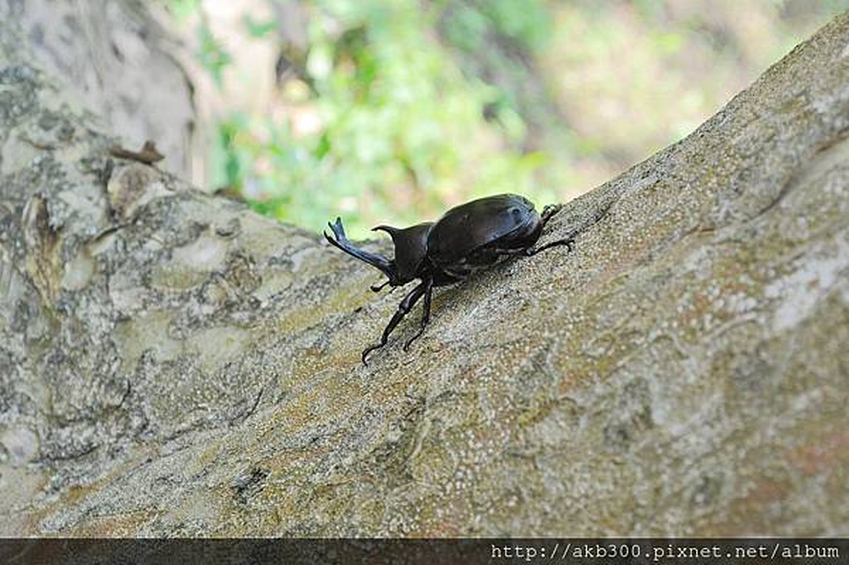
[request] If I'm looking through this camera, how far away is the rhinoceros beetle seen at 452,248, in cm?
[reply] 29.1 centimetres or so.
